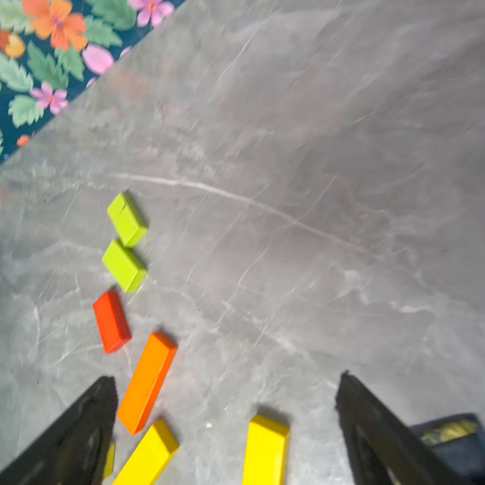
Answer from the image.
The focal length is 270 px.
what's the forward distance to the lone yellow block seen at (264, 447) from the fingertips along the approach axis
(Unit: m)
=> 0.06
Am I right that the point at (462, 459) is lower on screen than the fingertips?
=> yes
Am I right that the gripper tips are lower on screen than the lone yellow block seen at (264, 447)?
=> no
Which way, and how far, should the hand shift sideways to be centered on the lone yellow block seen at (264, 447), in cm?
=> right by 4
